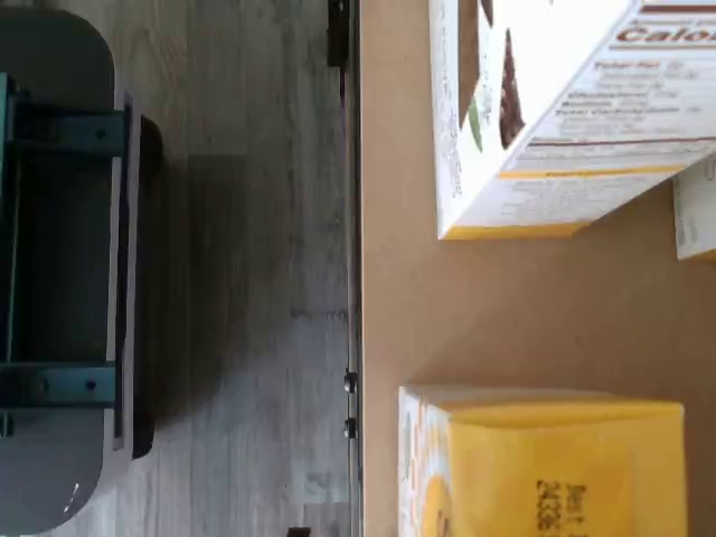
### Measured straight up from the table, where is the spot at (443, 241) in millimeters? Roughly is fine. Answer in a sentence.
Its height is 0 mm.

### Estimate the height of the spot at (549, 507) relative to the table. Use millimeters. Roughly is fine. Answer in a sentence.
It's 133 mm up.

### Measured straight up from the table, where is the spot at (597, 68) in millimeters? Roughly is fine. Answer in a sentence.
Its height is 153 mm.

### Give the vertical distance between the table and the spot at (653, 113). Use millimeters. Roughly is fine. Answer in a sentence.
Its height is 133 mm.

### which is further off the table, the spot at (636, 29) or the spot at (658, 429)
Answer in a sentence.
The spot at (636, 29) is higher.

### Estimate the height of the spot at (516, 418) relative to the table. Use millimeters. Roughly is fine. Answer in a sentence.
It's 130 mm up.

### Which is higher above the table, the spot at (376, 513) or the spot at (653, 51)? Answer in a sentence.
The spot at (653, 51) is higher.

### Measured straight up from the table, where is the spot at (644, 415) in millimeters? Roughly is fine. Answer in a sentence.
It's 130 mm up.

